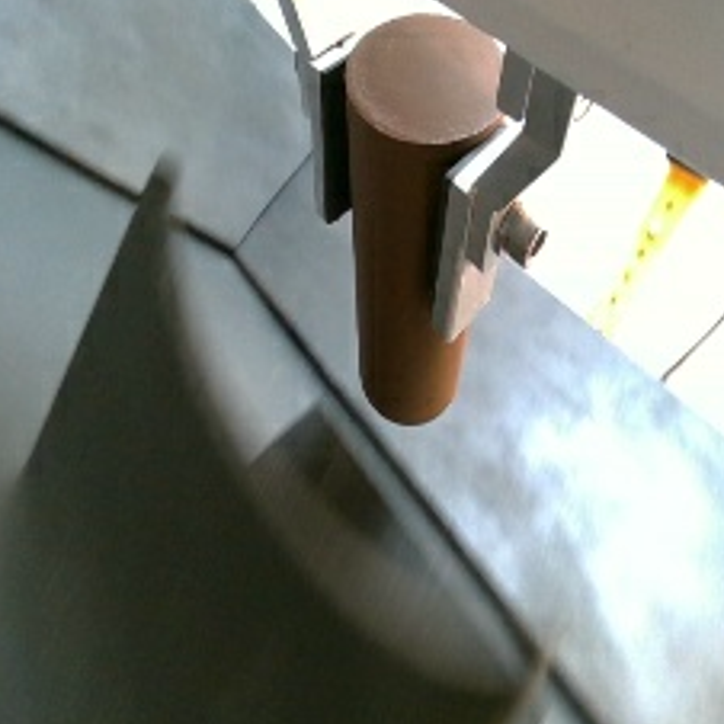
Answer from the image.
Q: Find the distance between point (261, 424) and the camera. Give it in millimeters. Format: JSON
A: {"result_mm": 259}
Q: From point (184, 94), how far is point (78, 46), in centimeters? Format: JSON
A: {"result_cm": 9}
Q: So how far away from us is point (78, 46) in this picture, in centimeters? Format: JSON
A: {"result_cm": 35}
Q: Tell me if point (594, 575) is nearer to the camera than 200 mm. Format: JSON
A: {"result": false}
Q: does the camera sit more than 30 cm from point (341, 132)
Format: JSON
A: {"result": false}
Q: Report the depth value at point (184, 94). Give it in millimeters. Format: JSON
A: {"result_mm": 422}
